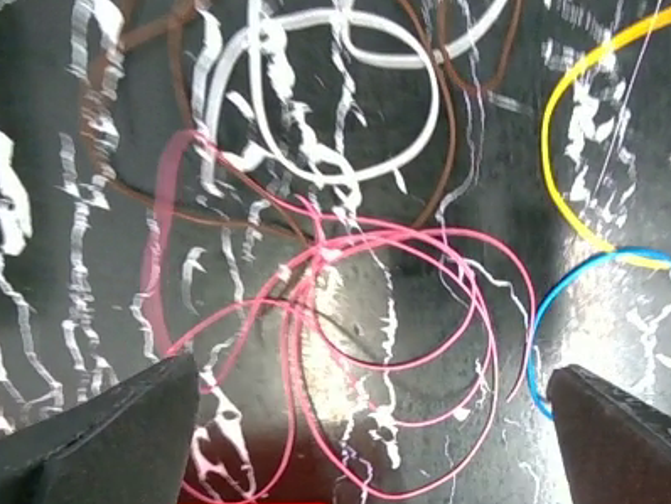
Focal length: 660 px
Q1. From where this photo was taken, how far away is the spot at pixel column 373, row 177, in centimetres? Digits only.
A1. 25.5

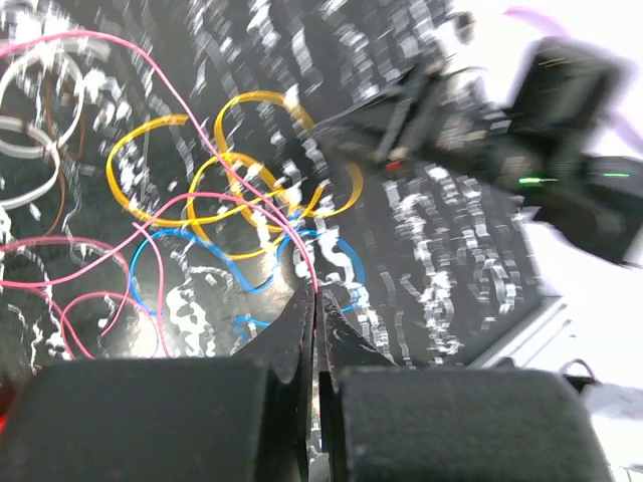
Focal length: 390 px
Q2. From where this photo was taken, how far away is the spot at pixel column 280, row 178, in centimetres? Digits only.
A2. 40.3

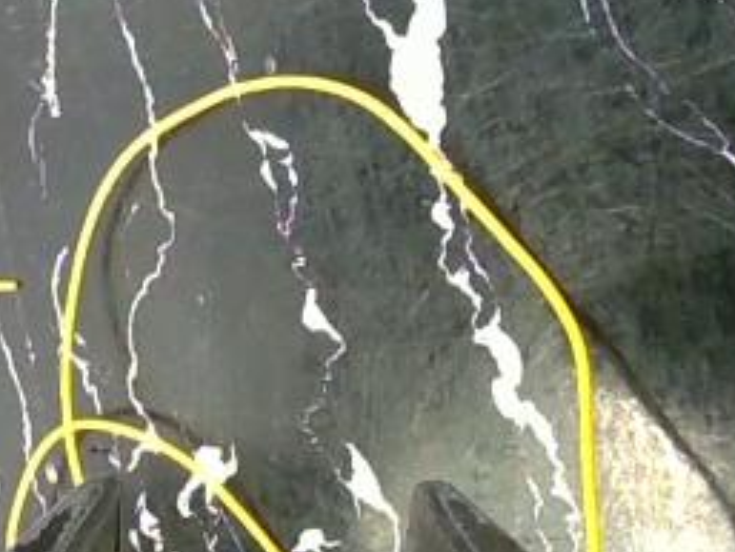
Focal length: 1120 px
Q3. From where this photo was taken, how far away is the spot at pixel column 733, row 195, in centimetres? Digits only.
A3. 17.1

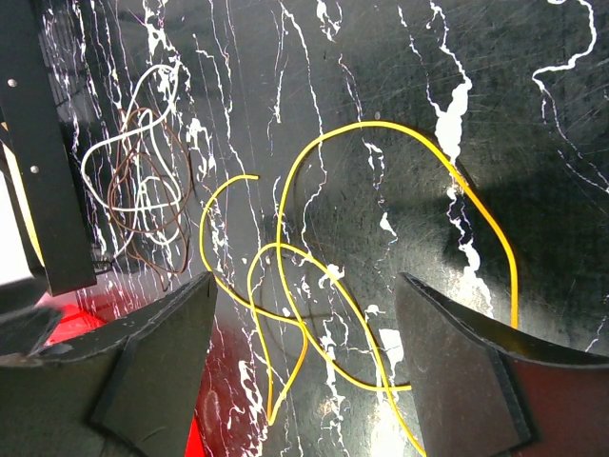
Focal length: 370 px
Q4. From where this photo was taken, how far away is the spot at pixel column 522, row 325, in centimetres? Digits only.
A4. 14.1

